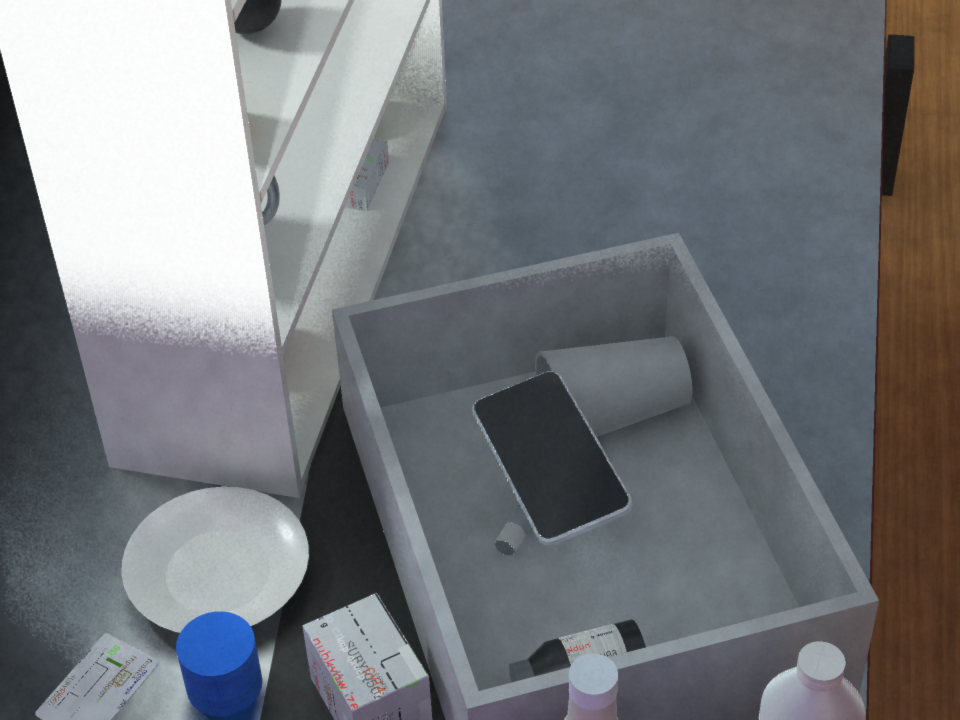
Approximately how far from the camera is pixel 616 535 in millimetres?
1516

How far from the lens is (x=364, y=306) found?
153.8 centimetres

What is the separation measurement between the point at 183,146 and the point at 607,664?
459mm

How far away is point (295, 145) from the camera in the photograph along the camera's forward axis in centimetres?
161.1

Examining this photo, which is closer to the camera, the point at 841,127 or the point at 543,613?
the point at 543,613

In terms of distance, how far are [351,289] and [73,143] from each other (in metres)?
0.434

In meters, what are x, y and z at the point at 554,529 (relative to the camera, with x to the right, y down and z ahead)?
(0.056, 0.127, 1.415)

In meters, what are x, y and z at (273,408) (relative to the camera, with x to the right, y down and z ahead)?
(-0.162, 0.038, 1.482)

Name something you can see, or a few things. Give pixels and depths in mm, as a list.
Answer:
- phone (551, 458): 1462 mm
- plate (215, 557): 1512 mm

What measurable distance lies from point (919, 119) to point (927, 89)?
81 mm

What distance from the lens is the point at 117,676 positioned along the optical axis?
1.440 m

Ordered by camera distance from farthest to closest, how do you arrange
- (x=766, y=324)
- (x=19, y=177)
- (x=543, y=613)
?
1. (x=19, y=177)
2. (x=766, y=324)
3. (x=543, y=613)

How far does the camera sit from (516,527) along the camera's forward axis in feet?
4.928

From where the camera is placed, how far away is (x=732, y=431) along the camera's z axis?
1.530 m

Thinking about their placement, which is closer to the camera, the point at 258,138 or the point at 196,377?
the point at 258,138

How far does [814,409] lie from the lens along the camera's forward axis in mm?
1610

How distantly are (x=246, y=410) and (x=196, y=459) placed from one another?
8.8 cm

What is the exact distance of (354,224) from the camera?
1773 mm
